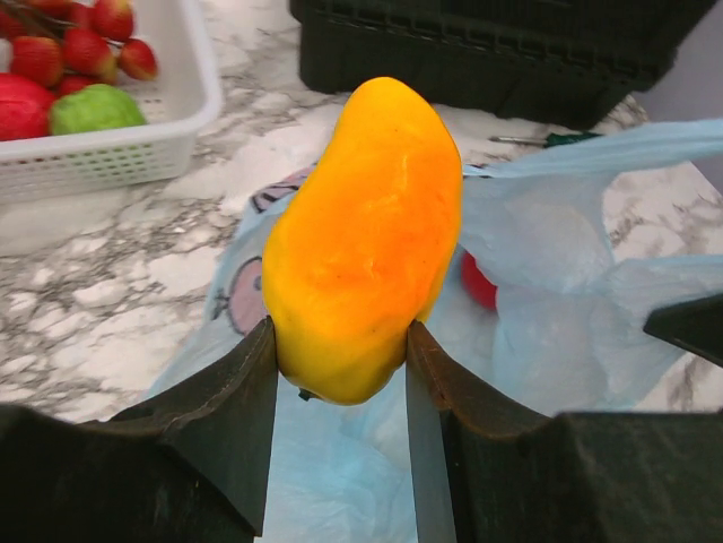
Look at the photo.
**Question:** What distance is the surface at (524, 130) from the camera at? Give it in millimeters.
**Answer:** It's about 554 millimeters away.

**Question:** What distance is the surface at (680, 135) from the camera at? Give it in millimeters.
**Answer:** It's about 196 millimeters away.

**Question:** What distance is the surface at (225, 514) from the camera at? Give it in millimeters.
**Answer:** It's about 85 millimeters away.

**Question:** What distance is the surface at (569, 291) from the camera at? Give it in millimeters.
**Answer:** It's about 264 millimeters away.

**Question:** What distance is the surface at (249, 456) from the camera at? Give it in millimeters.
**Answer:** It's about 100 millimeters away.

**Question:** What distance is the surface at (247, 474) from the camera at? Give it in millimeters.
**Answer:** It's about 99 millimeters away.

